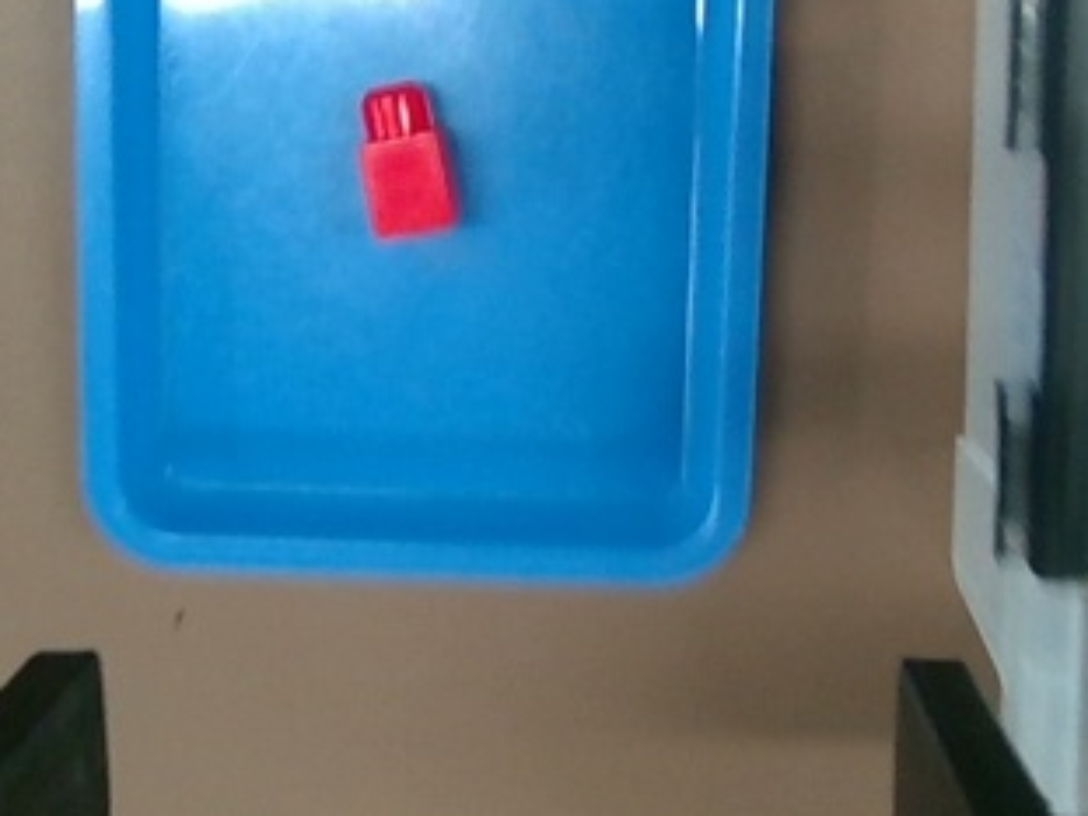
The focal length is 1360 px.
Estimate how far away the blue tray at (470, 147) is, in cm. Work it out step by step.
Physical size ≈ 26.5 cm
Opposite edges: (79, 136), (765, 156)
Apparent size = √((765 − 79)² + (156 − 136)²) = 686 px
Depth = focal length × physical size ÷ apparent size = 1360 × 26.5 ÷ 686 = 52.5 cm
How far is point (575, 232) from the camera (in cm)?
55.3
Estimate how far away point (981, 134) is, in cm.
54.4
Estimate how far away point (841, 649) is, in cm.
57.8
